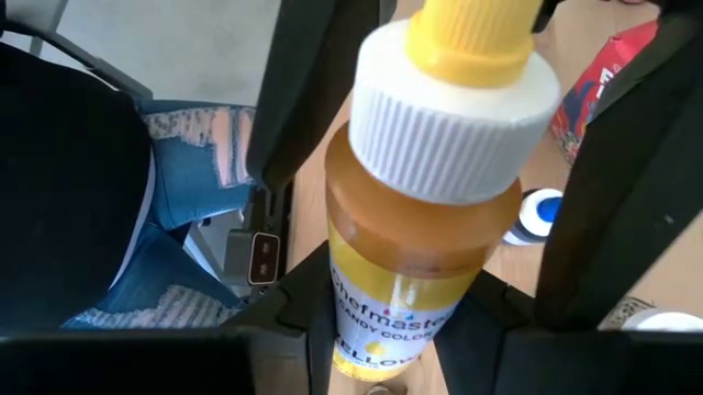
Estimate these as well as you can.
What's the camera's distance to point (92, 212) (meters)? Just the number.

0.509

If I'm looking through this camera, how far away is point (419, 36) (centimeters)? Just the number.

4.4

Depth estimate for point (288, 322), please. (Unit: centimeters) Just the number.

6.1

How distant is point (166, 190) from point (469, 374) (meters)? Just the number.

0.668

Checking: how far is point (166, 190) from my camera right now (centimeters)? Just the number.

63.7

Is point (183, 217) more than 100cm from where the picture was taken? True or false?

false

